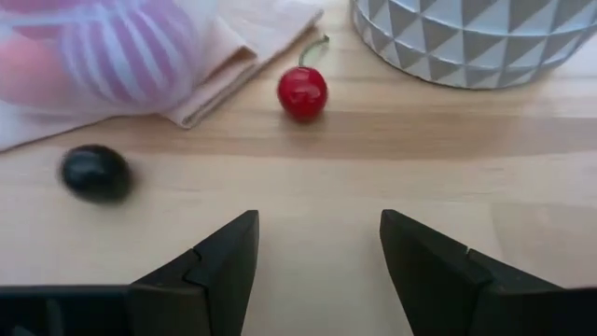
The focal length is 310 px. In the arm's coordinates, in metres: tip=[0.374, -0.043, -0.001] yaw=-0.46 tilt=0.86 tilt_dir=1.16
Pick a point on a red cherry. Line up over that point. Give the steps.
Red cherry: pixel (303, 94)
Going straight down, the gripper lands at: (326, 229)
Offset right in the image ≈ -0.007 m
Offset up in the image ≈ 0.055 m
Image right, in the arm's axes = (cos(yaw), sin(yaw)) = (cos(-0.46), sin(-0.46)) = (0.896, -0.444)
Image up, in the arm's axes = (-sin(yaw), cos(yaw)) = (0.444, 0.896)
Move = offset right × image right + offset up × image up = -0.007 × (0.896, -0.444) + 0.055 × (0.444, 0.896) = (0.018, 0.052) m
New position = tip + move = (0.374, -0.043) + (0.018, 0.052) = (0.392, 0.009) m
Distance to move = √(0.018² + 0.052²) = 0.055 m
Lined up to begin with (within 0.02 m)? 0.055 ≥ 0.02, so no
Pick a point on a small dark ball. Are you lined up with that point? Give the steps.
Small dark ball: pixel (96, 173)
Going straight down, the gripper lands at: (326, 229)
Offset right in the image ≈ -0.089 m
Offset up in the image ≈ 0.020 m
Image right, in the arm's axes = (cos(yaw), sin(yaw)) = (cos(-0.46), sin(-0.46)) = (0.896, -0.444)
Image up, in the arm's axes = (-sin(yaw), cos(yaw)) = (0.444, 0.896)
Move = offset right × image right + offset up × image up = -0.089 × (0.896, -0.444) + 0.020 × (0.444, 0.896) = (-0.071, 0.057) m
New position = tip + move = (0.374, -0.043) + (-0.071, 0.057) = (0.303, 0.014) m
Distance to move = √((-0.071)² + 0.057²) = 0.091 m
Lined up (within 0.02 m)? 0.091 ≥ 0.02, so no
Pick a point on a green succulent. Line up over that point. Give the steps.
Green succulent: pixel (475, 38)
Going straight down, the gripper lands at: (326, 229)
Offset right in the image ≈ 0.066 m
Offset up in the image ≈ 0.073 m
Image right, in the arm's axes = (cos(yaw), sin(yaw)) = (cos(-0.46), sin(-0.46)) = (0.896, -0.444)
Image up, in the arm's axes = (-sin(yaw), cos(yaw)) = (0.444, 0.896)
Move = offset right × image right + offset up × image up = 0.066 × (0.896, -0.444) + 0.073 × (0.444, 0.896) = (0.092, 0.036) m
New position = tip + move = (0.374, -0.043) + (0.092, 0.036) = (0.466, -0.007) m
Distance to move = √(0.092² + 0.036²) = 0.099 m
Lined up to begin with (within 0.02 m)? 0.099 ≥ 0.02, so no
